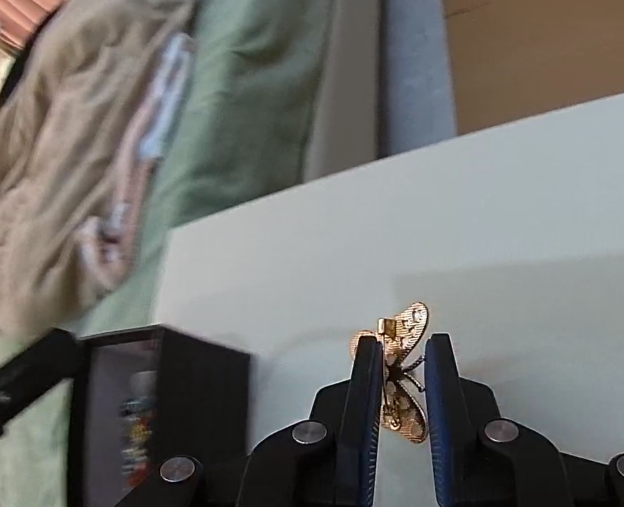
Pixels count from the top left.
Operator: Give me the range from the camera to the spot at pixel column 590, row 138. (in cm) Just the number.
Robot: 14.4
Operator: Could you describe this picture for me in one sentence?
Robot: A gripper's two black fingers are positioned around a gold butterfly-shaped ornament on a white tabletop, with an open black box at the left and a green cover with rumpled fabric behind.
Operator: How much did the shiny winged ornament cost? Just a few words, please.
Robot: Can't tell from the photo.
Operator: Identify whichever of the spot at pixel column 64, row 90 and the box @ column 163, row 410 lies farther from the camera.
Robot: spot at pixel column 64, row 90
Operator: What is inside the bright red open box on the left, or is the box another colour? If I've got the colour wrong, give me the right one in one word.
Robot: Black
